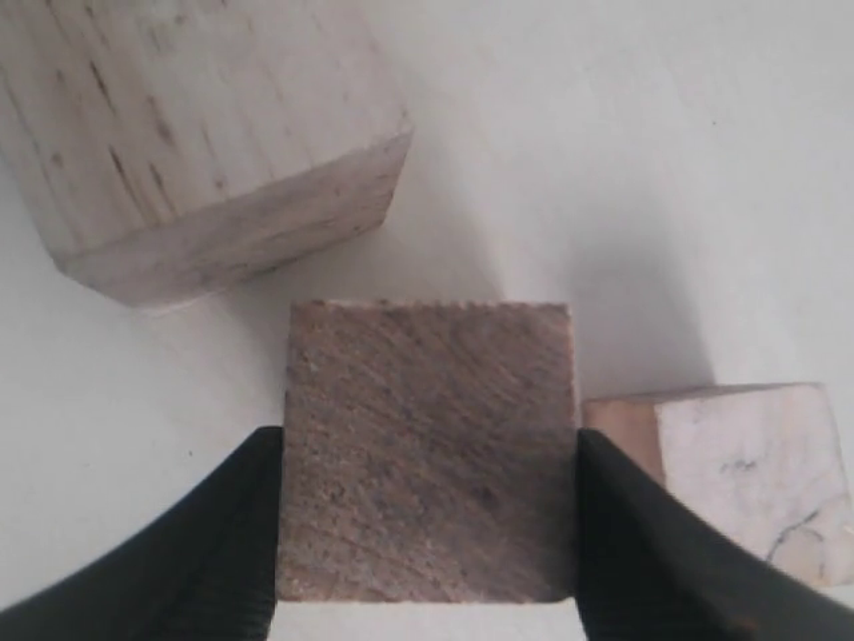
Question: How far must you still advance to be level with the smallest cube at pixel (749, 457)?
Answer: around 0.4 inches

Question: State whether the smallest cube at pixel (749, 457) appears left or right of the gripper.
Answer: right

